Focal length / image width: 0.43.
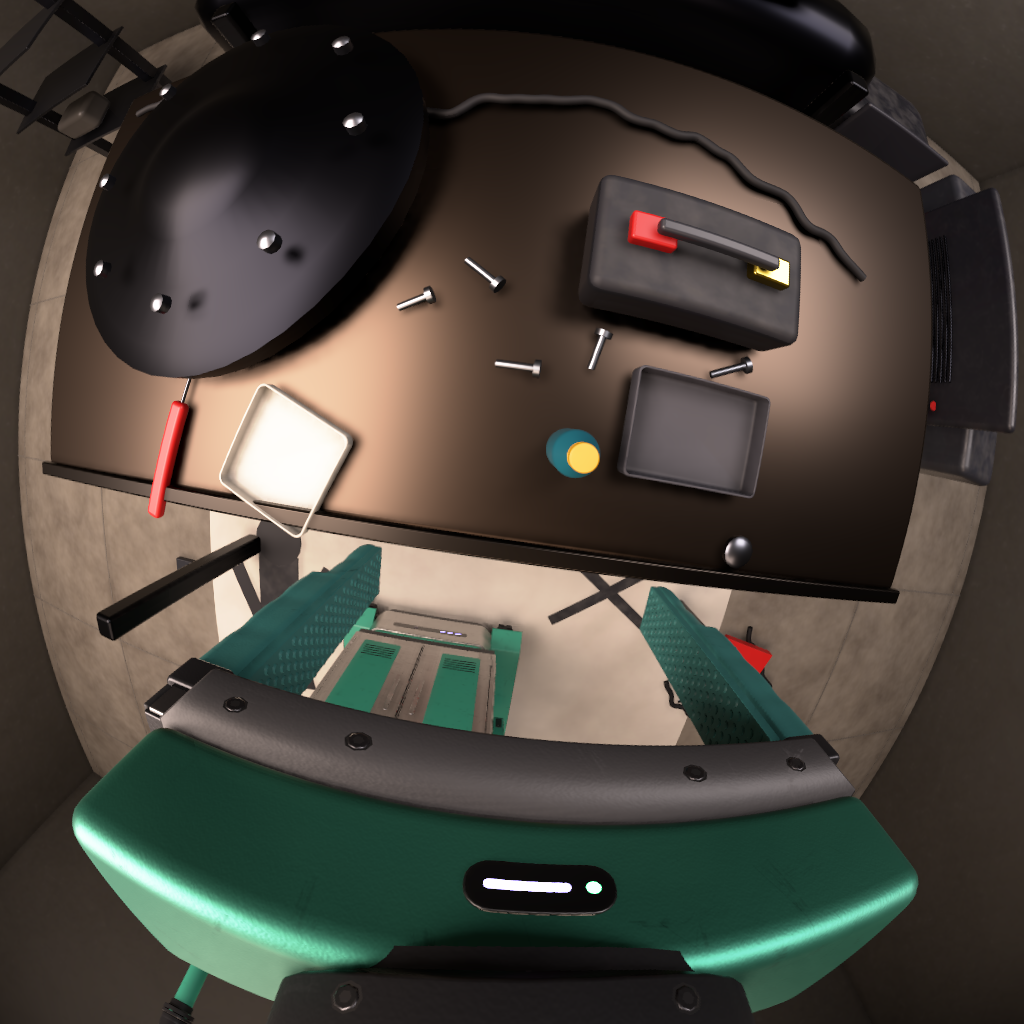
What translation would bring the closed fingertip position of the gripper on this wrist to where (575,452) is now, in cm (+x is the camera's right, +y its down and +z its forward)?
(5.6, -9.1, 18.6)

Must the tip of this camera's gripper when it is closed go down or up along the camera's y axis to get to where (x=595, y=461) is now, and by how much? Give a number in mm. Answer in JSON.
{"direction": "up", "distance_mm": 83}

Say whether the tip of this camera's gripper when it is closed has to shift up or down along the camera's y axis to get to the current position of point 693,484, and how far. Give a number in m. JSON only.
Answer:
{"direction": "up", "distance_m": 0.071}

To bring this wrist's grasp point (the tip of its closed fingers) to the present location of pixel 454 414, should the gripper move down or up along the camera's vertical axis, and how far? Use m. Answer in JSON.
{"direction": "up", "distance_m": 0.153}

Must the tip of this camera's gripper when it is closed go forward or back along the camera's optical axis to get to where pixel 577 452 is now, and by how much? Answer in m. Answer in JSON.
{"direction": "forward", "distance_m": 0.186}

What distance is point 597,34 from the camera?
0.62 m

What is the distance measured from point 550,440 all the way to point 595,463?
0.11 metres

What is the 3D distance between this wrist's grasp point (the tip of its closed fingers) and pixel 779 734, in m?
0.14

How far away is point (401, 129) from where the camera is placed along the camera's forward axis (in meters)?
0.37

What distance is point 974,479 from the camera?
2.345 ft

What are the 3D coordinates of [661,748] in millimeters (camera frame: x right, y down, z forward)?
(28, 44, 71)

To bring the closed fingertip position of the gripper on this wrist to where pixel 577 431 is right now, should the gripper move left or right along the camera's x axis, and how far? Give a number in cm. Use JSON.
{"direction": "right", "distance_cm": 6.4}

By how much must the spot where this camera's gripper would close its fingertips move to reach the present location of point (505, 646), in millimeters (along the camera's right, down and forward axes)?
(-20, 361, 1061)

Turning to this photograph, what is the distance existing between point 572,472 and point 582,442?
42 mm

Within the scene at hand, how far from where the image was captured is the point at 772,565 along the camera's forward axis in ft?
1.81

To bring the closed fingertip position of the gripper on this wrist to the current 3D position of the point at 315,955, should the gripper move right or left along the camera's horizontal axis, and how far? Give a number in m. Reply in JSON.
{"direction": "left", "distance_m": 0.022}

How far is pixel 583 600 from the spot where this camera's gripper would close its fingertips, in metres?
1.21

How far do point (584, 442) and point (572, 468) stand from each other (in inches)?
1.55

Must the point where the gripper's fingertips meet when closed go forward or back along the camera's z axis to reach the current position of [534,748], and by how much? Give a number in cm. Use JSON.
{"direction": "back", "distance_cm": 13.6}

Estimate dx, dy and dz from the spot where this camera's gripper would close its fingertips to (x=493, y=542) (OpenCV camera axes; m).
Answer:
(-0.023, -0.001, 0.320)
